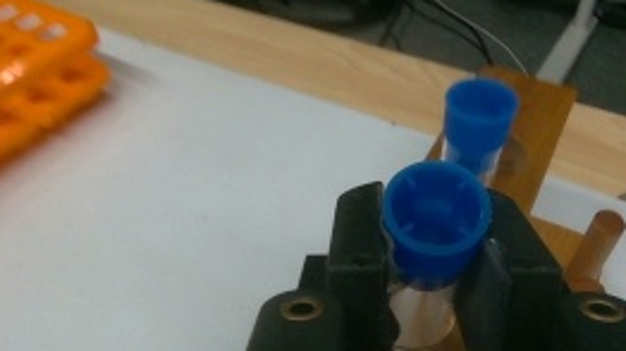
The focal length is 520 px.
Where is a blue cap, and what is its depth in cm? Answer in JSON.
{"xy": [481, 101], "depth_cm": 11.9}
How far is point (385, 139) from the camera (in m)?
0.29
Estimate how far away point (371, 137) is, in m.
0.29
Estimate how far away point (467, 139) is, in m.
0.12
